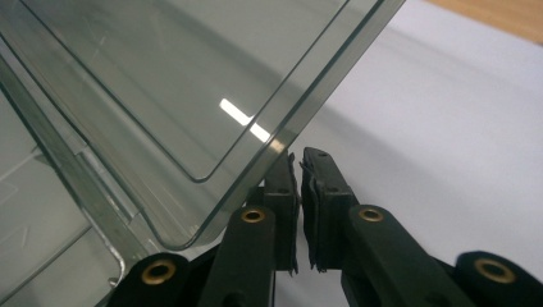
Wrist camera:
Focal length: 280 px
shallower of pixel <375, 50> and pixel <446, 209> = Pixel <446, 209>
pixel <433, 223> to pixel <446, 209> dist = 0.009 meters
lens-to-pixel <132, 220> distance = 0.100 meters
